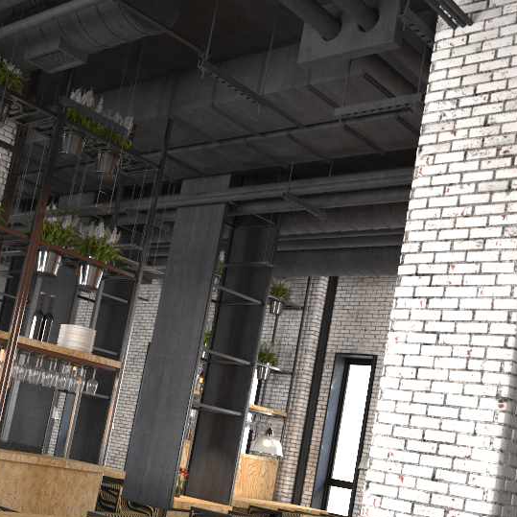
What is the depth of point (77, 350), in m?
8.043
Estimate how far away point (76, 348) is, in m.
8.040
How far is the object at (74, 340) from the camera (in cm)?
807.2
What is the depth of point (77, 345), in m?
8.047
